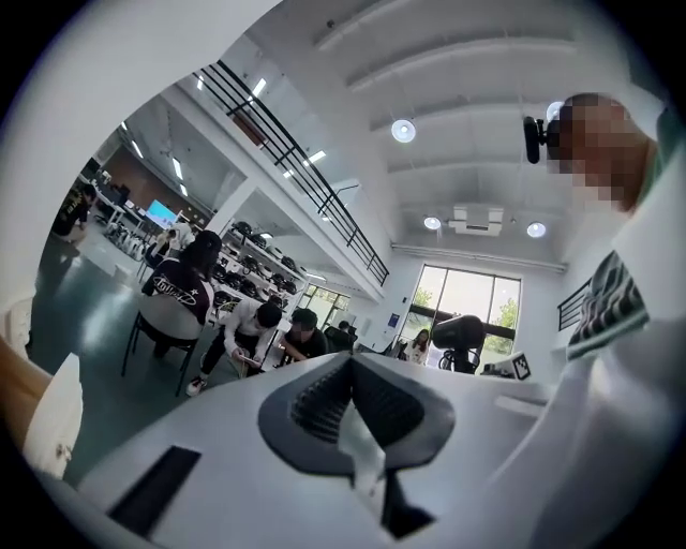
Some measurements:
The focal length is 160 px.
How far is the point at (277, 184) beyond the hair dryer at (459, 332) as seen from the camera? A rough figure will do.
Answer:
7 feet
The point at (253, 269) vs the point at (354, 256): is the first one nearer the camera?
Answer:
yes
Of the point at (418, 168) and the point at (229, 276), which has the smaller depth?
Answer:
the point at (229, 276)
